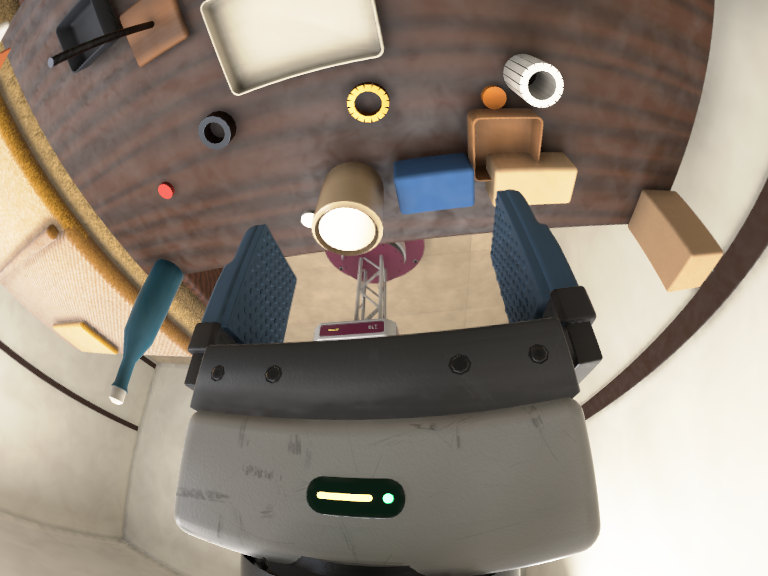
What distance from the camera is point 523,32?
0.232 m

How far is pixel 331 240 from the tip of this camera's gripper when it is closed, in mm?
251

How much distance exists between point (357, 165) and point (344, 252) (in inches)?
4.57

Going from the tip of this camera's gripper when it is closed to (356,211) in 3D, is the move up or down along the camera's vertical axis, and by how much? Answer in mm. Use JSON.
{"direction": "up", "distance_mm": 65}

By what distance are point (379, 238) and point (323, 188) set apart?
0.098 meters

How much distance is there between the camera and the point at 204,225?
462 mm

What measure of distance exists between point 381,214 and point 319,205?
0.074m

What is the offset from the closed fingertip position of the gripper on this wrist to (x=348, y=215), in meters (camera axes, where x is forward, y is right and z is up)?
(0.209, -0.040, 0.061)

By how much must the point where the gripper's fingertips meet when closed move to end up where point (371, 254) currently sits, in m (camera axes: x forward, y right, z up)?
(1.424, -0.064, 0.150)

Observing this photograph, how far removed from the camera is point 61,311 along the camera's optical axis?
43.07 inches

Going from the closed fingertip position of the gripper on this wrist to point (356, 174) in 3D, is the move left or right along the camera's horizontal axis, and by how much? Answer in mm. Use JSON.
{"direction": "left", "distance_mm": 34}

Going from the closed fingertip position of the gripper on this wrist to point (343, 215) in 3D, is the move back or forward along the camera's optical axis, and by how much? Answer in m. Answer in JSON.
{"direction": "forward", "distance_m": 0.209}

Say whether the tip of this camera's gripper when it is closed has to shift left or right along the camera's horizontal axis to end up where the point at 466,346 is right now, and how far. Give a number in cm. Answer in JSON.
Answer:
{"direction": "right", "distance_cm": 1.8}

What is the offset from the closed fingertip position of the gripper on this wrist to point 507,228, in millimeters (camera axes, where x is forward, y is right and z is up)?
(-30, 44, 0)

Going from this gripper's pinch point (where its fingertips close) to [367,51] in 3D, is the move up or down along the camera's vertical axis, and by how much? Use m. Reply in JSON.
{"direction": "up", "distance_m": 0.238}

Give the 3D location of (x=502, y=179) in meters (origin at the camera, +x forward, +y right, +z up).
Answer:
(0.343, 0.147, 0.135)

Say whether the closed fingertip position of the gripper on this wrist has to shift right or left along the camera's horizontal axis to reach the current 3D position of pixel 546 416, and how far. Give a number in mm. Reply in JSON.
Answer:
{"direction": "right", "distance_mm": 32}

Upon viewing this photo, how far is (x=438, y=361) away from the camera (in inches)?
2.49

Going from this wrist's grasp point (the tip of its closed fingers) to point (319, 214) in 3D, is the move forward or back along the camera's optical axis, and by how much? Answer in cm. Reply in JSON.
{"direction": "forward", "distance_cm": 20.5}

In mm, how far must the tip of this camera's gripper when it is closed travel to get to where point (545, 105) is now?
278
